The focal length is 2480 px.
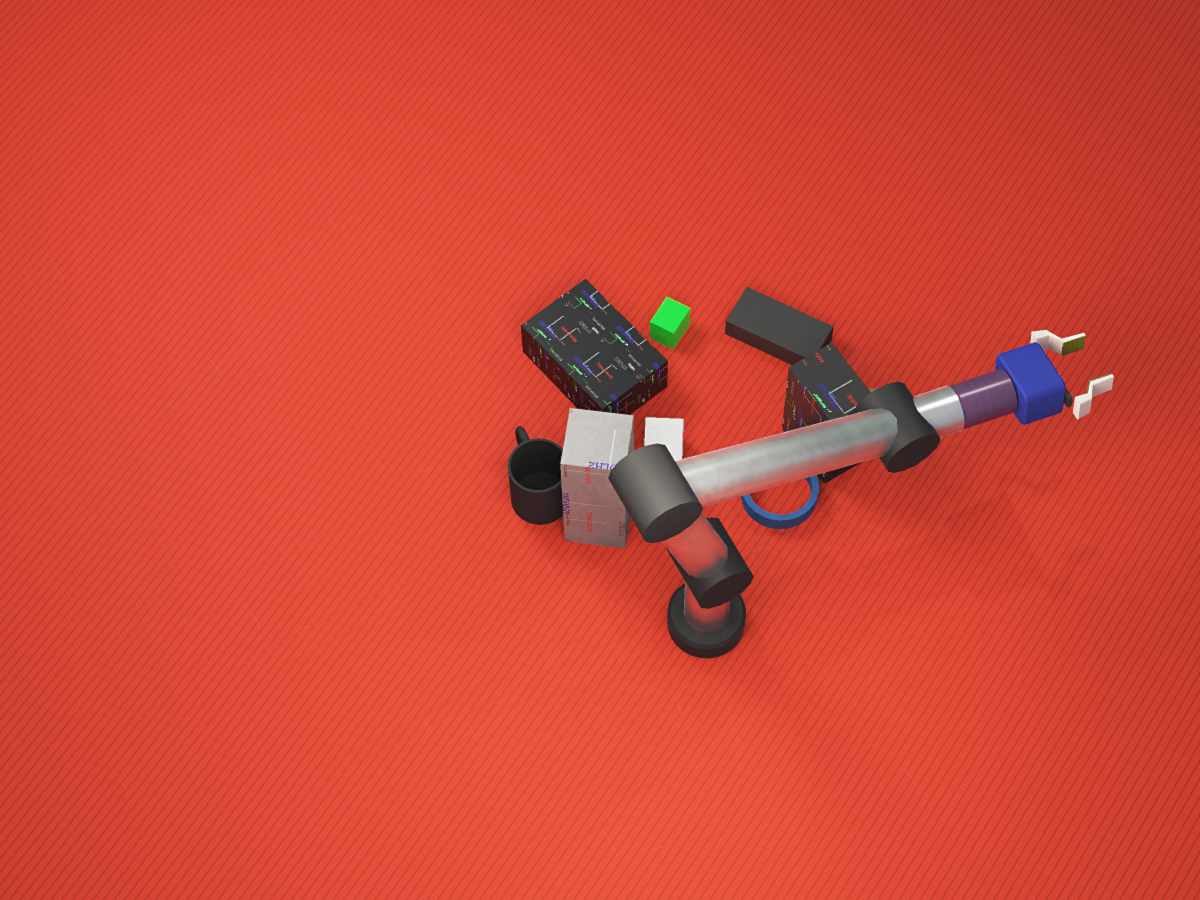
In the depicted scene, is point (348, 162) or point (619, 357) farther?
point (348, 162)

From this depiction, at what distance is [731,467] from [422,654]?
0.511 metres

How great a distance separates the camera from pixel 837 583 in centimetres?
289.4

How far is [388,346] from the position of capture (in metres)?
3.050

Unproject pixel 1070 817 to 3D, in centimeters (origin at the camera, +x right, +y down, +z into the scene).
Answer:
(52.2, 40.8, 275.7)

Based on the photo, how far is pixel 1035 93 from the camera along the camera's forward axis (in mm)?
3217

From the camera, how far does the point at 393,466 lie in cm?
297.2

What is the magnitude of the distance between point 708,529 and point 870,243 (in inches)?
25.52

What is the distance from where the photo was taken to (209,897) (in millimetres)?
2725

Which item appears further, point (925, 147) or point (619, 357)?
point (925, 147)

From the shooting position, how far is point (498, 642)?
2.864 metres

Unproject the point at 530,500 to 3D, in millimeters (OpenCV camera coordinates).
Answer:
(-81, 59, 2880)

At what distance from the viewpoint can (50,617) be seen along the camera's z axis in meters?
2.885

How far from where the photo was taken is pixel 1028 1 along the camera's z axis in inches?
129.40

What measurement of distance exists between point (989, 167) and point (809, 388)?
0.503 metres

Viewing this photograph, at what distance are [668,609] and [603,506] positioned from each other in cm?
14.1
